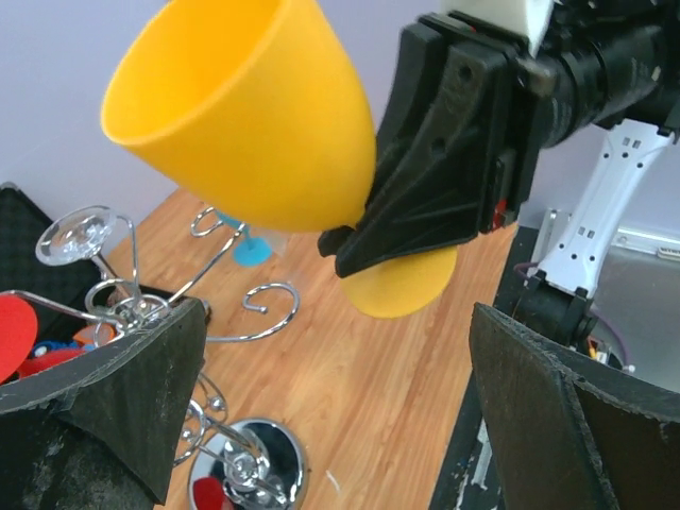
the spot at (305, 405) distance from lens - 61.8 cm
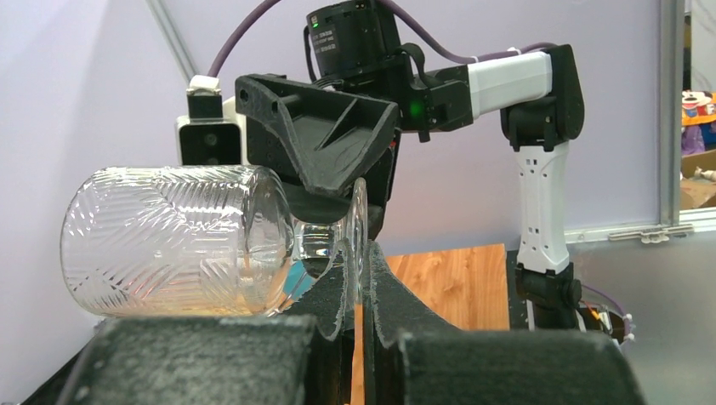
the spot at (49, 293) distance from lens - 64.0 cm
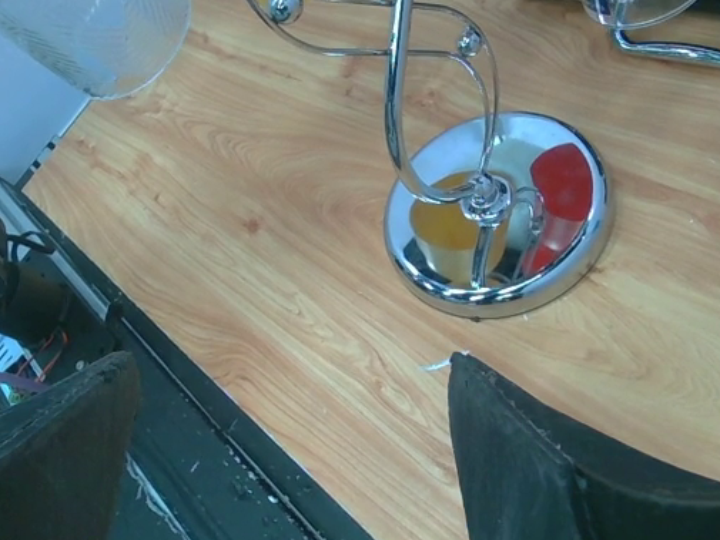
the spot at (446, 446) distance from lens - 36.5 cm
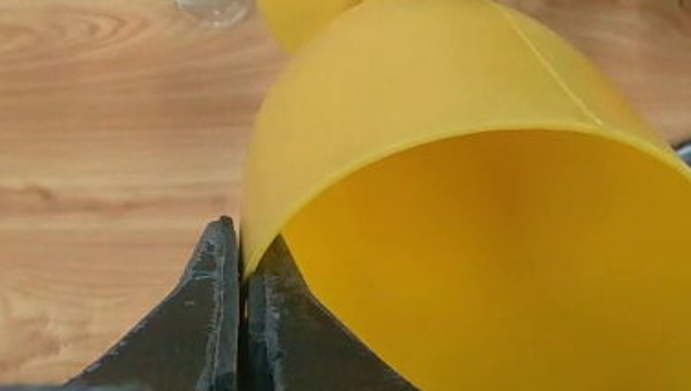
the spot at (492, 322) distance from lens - 17.0 cm
